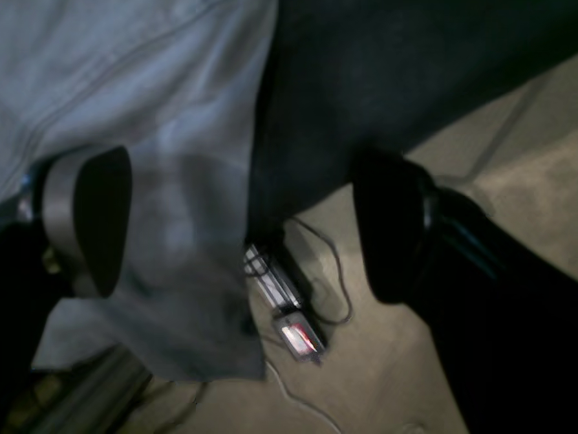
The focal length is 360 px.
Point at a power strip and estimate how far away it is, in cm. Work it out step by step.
Location: (292, 320)
Edges: (272, 310), (303, 295)
Size in pixels = √((303 - 272)² + (310 - 295)²) = 34 px
Actual size ≈ 8.8 cm
Depth = focal length × actual size / size in pixels = 360 × 8.8 / 34 = 93.2 cm
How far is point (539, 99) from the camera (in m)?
0.672
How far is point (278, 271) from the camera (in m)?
0.898
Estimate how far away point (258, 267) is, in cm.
90.7
